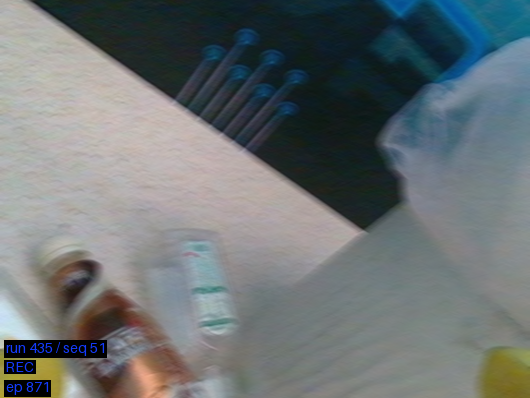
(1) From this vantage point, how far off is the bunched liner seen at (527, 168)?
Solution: 0.179 meters
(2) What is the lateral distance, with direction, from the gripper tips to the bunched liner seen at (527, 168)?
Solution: 0.109 meters to the right
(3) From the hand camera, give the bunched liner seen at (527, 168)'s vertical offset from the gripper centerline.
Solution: 0.007 meters up
